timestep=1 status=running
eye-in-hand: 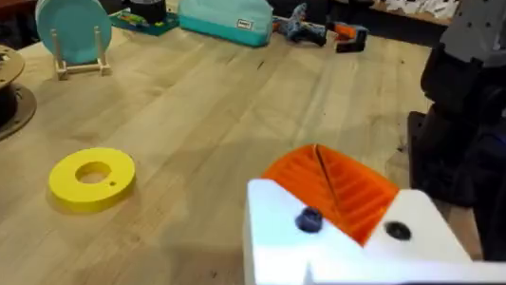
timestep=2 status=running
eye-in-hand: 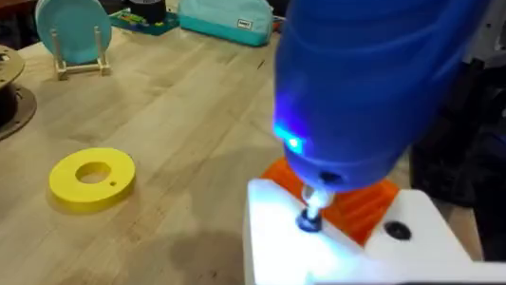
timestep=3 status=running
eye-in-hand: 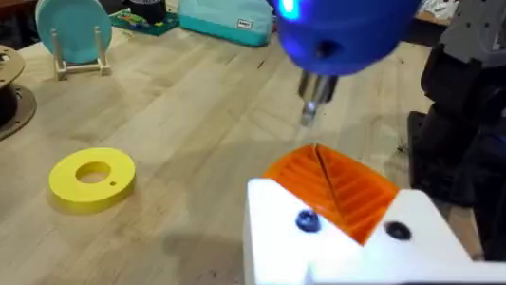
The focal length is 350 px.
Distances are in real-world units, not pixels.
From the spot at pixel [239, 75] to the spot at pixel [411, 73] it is 37 centimeters.
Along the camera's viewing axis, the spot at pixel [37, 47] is 65 centimeters out.
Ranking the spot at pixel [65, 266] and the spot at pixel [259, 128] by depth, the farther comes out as the spot at pixel [259, 128].
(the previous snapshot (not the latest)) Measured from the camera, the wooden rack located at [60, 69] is 55 centimeters away.
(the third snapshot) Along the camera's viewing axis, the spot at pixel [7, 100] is 44 centimeters out.
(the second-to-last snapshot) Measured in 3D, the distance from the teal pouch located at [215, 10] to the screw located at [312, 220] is 72 centimeters.
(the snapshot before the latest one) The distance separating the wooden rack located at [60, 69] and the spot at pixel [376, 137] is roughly 58 centimeters.
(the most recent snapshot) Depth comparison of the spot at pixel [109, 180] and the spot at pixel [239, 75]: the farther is the spot at pixel [239, 75].
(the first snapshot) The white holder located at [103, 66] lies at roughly 58 centimeters from the camera.
